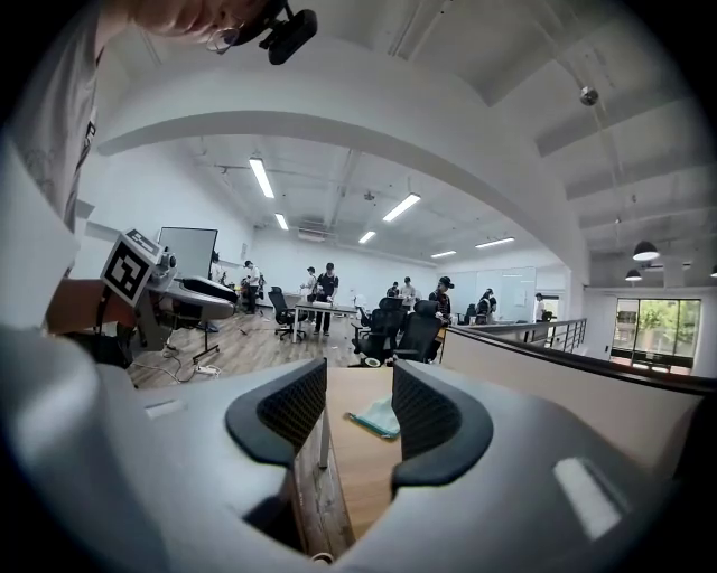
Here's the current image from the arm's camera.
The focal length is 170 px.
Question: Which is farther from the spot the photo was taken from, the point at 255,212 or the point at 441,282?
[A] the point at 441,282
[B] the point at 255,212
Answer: B

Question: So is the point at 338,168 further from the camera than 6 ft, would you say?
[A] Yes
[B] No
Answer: A

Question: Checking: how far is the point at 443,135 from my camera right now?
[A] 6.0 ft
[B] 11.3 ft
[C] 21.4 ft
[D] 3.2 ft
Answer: D

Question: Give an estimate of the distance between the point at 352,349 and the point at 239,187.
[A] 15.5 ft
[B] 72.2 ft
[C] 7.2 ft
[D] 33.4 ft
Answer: A

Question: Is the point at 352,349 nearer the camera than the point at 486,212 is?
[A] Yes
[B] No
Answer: A

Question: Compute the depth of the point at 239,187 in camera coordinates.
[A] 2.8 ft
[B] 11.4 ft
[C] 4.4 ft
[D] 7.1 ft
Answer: B

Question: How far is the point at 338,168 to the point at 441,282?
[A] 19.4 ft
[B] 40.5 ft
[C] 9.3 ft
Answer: C

